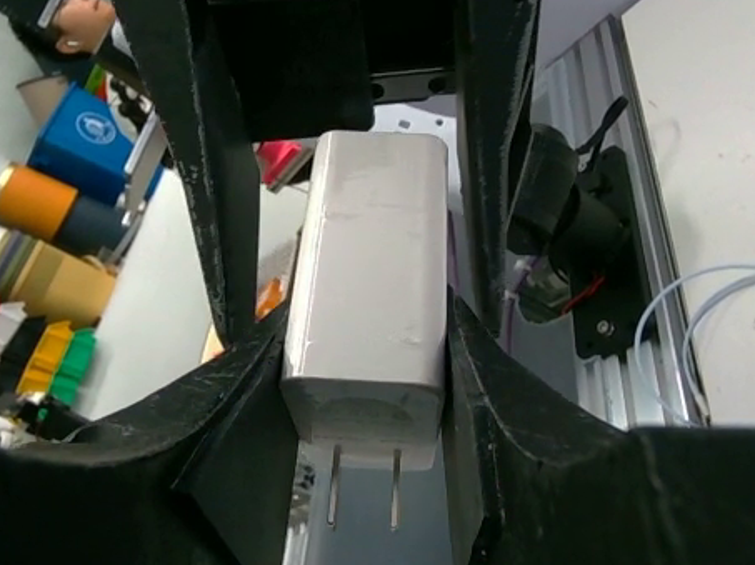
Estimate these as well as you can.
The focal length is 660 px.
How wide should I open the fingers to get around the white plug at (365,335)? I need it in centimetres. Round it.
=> 3 centimetres
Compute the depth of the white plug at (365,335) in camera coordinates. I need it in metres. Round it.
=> Roughly 0.11 metres.
